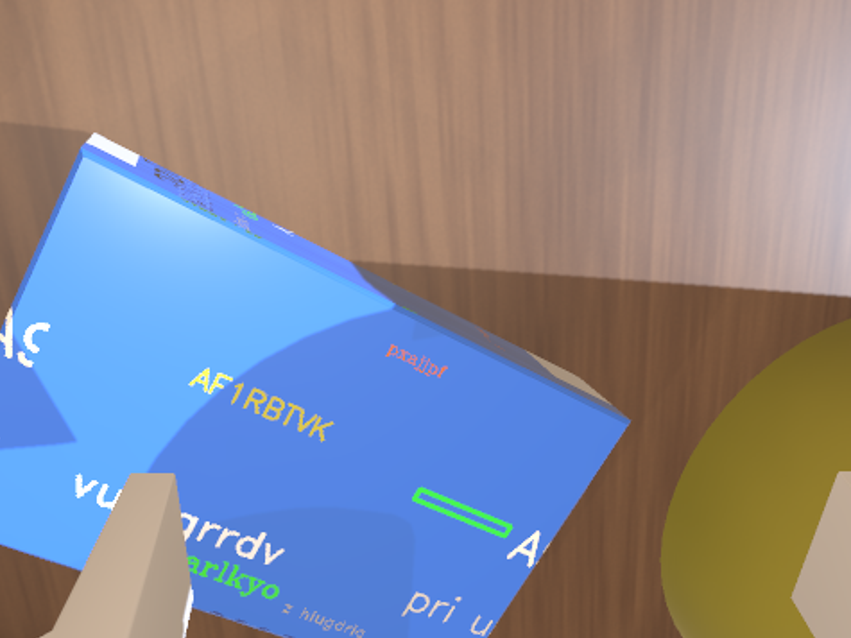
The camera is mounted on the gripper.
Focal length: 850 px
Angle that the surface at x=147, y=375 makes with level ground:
0 degrees
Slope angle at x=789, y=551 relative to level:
89 degrees
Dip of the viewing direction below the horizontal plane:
66 degrees
